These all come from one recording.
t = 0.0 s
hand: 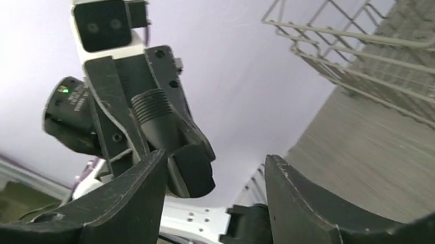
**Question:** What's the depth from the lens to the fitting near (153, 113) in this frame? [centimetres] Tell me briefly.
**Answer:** Estimated at 18.0 cm.

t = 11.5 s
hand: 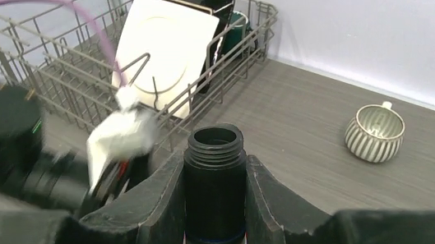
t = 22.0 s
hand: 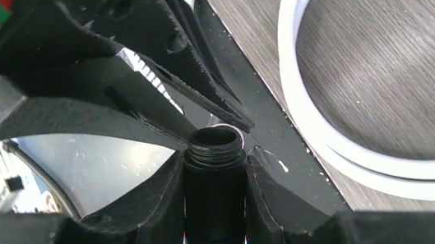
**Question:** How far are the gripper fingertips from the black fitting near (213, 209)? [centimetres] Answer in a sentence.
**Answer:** It's 3.3 cm.

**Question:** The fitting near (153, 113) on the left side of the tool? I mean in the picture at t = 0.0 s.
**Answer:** Yes

